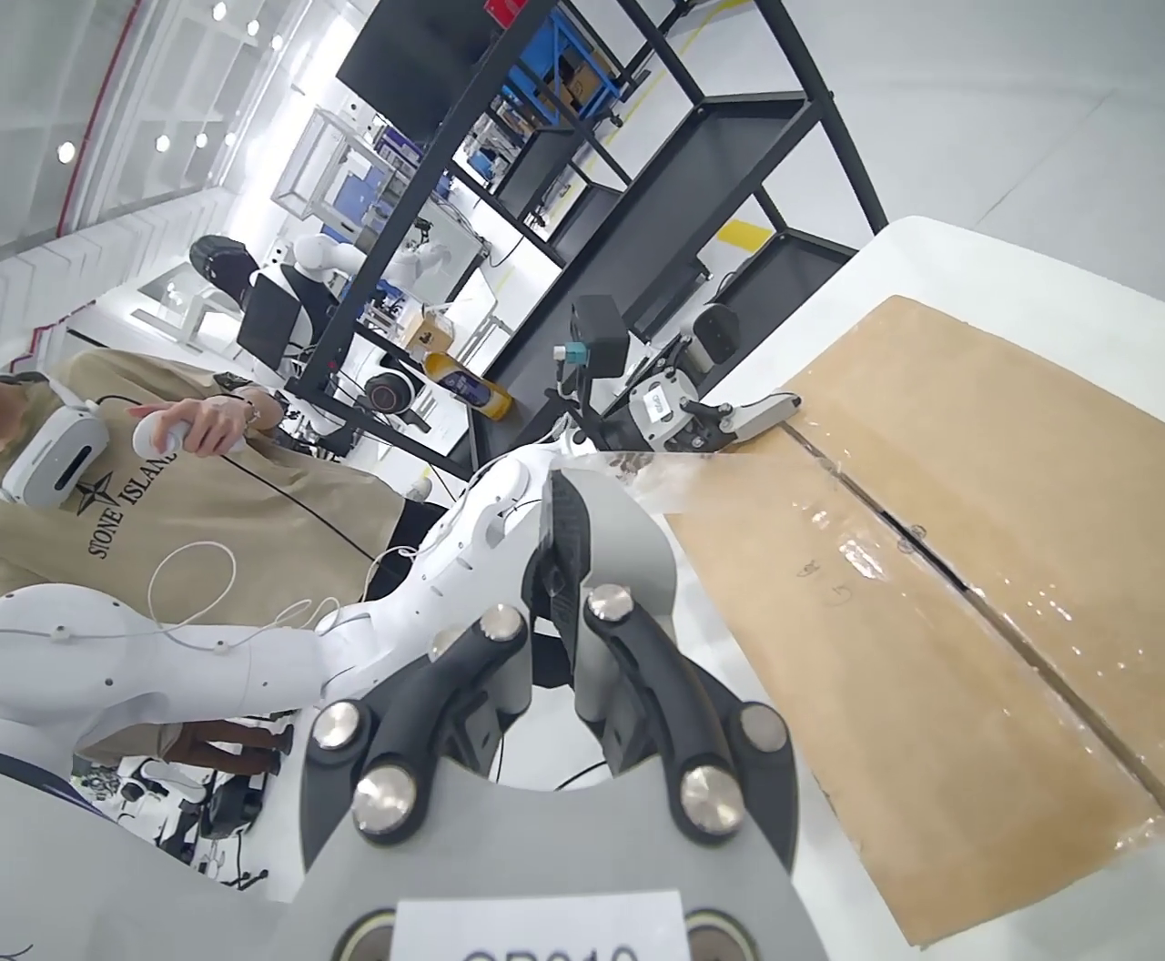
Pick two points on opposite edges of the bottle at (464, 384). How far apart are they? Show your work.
Real span ~ 17.9 cm
Edges: (424, 360), (508, 411)
Span in pixels = sqrt((508 - 424)**2 + (411 - 360)**2) = 98 px
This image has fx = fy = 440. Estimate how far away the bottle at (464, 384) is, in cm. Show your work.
Depth = focal length * real span / span in pixels = 440 * 17.9 / 98 = 80.4 cm
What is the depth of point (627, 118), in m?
3.16
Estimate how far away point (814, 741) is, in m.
0.24
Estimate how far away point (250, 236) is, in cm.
425.7
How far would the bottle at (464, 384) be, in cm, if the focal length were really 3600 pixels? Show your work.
Depth = focal length * real span / span in pixels = 3600 * 17.9 / 98 = 657.6 cm
